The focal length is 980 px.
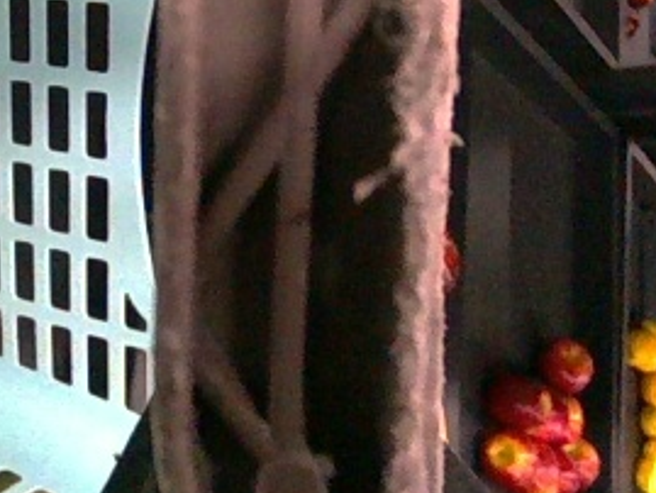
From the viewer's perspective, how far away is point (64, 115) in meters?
0.293

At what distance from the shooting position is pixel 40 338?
326 mm

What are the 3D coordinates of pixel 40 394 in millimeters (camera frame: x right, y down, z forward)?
(-98, 51, 328)

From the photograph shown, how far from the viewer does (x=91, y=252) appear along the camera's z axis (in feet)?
0.996

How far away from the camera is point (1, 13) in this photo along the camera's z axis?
0.961ft

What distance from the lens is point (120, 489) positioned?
0.088 m

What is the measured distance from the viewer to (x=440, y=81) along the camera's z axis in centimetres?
7.7

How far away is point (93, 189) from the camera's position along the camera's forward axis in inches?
11.71

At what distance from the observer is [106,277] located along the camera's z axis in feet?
1.003

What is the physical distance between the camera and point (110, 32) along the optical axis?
0.904ft
